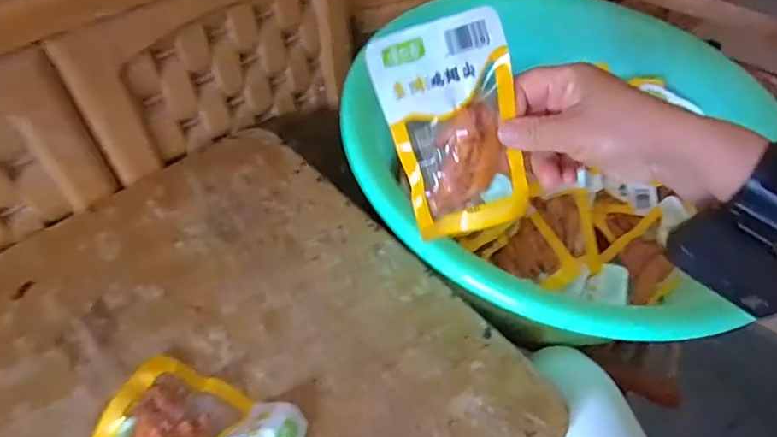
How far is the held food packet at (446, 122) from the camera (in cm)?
35.0
